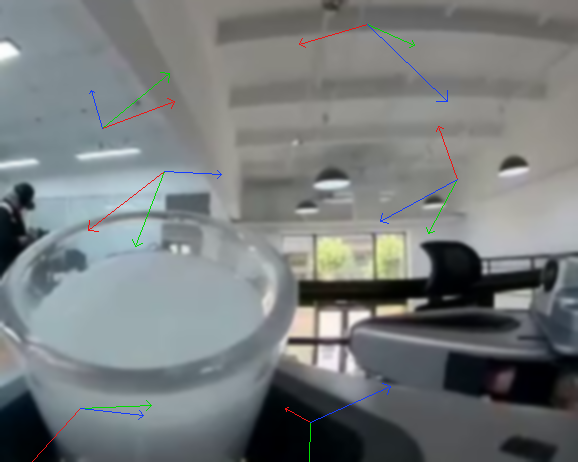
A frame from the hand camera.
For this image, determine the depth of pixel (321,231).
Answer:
9.1 metres
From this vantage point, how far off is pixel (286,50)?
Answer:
4.5 metres
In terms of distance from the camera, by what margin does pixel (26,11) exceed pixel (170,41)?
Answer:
0.6 metres
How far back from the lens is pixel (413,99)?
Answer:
6.3 metres
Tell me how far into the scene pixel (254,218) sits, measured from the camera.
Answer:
9.0 metres
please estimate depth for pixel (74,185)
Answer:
6.2 metres
